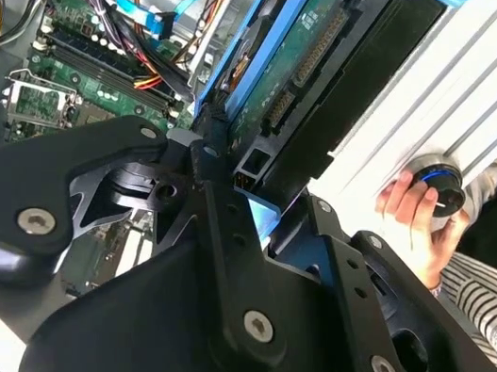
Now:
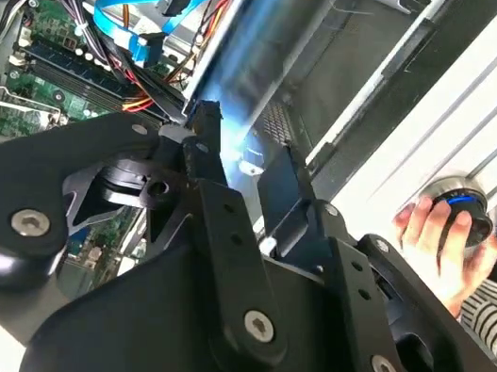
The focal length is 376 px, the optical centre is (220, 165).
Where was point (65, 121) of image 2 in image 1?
[80, 102]
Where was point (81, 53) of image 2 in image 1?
[97, 39]
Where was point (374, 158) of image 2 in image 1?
[360, 137]
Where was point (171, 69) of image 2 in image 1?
[176, 53]
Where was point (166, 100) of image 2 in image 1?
[173, 78]
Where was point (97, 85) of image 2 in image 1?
[111, 67]
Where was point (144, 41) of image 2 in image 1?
[159, 18]
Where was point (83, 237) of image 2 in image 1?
hidden
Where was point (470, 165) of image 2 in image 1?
[446, 143]
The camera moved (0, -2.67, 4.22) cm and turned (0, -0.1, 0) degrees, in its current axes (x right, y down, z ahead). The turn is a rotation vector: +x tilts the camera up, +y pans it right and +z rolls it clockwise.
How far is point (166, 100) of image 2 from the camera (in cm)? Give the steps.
Match in image 1: (173, 78)
Lens distortion: small
Corrected for the turn = (173, 78) rotated by (0, 0.1, 0) degrees = (174, 78)
Shift in y = 78 - 100 = -22 px
Pixels from centre = 78 - 165 = -87 px
Depth = (focal length × move down - pixels from centre × move ahead) / shift = (376 × (-2.67) - (-87) × 4.22) / (-22) = (-1003.92 - (-367.14)) / (-22) = -636.78 / (-22) = 28.9 cm
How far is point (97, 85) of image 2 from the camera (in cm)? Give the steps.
Match in image 1: (111, 67)
Lens distortion: small
Corrected for the turn = (111, 67) rotated by (0, 0.1, 0) degrees = (112, 67)
Shift in y = 67 - 85 = -18 px
Pixels from centre = 67 - 165 = -98 px
Depth = (focal length × move down - pixels from centre × move ahead) / shift = (376 × (-2.67) - (-98) × 4.22) / (-18) = (-1003.92 - (-413.56)) / (-18) = -590.36 / (-18) = 32.8 cm
